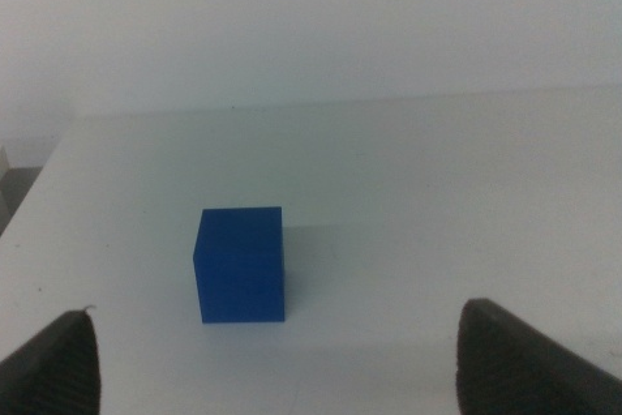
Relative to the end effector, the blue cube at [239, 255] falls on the left.
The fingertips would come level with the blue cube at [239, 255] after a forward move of nineteen centimetres.
